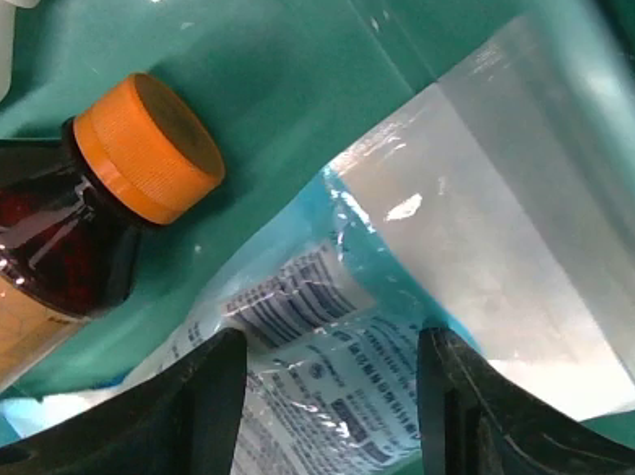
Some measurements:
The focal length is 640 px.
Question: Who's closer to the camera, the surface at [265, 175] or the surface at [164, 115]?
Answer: The surface at [164, 115]

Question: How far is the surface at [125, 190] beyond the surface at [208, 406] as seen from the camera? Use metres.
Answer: 0.023 meters

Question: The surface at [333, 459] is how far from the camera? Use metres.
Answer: 0.160 meters

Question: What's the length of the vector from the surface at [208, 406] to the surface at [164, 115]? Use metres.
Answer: 0.064 meters

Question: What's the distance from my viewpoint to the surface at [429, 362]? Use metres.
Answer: 0.127 meters

